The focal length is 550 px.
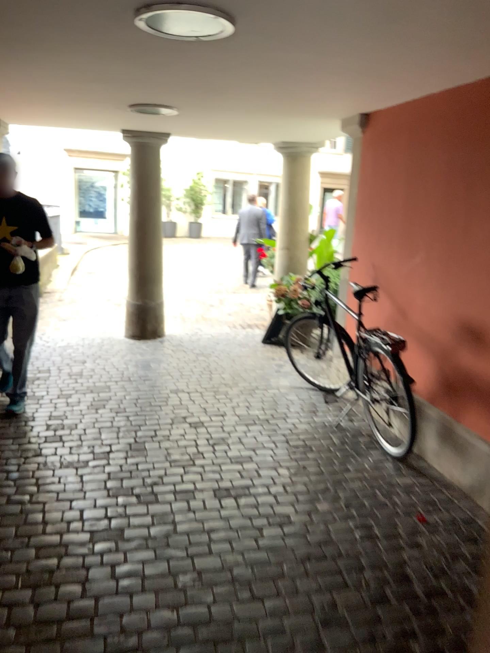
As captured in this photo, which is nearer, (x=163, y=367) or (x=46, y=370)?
(x=46, y=370)

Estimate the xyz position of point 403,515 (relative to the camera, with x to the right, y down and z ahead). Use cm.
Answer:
(78, 96, 269)

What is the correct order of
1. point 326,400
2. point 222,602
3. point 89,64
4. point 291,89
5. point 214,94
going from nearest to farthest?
point 222,602
point 89,64
point 291,89
point 214,94
point 326,400

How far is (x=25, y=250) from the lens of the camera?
3.55 meters

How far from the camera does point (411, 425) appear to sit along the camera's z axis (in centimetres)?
298

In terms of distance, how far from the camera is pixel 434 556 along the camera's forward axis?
2.36m

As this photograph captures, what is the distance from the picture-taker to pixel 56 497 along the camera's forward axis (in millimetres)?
2699

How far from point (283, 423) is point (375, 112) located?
7.65 ft

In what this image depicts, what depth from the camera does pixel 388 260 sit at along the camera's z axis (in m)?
3.84

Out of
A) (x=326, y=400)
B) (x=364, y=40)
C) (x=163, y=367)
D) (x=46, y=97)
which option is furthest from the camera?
(x=163, y=367)

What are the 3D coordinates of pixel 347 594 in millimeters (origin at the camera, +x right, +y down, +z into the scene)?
(395, 1055, 2098)

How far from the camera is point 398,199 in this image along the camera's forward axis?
3684mm

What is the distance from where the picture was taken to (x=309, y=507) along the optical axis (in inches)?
107

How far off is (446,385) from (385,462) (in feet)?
1.92

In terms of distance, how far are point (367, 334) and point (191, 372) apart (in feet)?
5.93

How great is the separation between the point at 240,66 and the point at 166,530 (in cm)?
219

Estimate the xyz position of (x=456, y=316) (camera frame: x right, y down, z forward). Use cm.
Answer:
(118, -2, 303)

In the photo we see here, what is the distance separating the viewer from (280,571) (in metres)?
2.21

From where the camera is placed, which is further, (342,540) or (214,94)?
(214,94)

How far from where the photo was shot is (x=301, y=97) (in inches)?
132

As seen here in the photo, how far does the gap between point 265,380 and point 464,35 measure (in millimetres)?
3134

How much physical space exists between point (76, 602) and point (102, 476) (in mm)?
967

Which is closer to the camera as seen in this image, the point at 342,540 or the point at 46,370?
the point at 342,540
